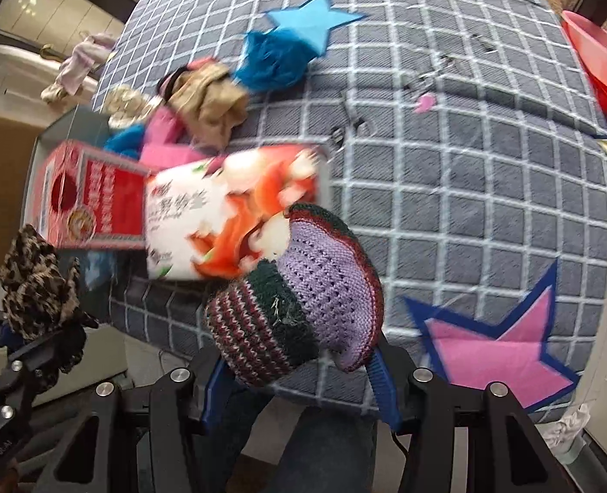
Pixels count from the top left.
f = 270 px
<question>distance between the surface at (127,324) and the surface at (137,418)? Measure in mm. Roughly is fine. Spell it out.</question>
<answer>two hundred eighty-seven millimetres</answer>
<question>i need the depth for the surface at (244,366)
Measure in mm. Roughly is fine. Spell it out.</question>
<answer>eighty-one millimetres</answer>
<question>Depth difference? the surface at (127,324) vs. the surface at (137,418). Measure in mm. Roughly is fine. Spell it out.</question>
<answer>two hundred twenty-two millimetres</answer>
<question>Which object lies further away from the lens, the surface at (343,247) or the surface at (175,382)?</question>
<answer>the surface at (343,247)</answer>
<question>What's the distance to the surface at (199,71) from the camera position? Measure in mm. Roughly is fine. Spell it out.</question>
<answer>one hundred ninety-nine millimetres</answer>
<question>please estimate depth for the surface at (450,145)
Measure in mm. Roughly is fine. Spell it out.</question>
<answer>one hundred ninety-two millimetres</answer>
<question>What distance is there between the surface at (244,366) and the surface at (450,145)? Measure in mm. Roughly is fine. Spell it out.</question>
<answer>two hundred twenty-three millimetres</answer>
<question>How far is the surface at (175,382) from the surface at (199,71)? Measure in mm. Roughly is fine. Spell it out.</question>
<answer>two hundred fifty-four millimetres</answer>
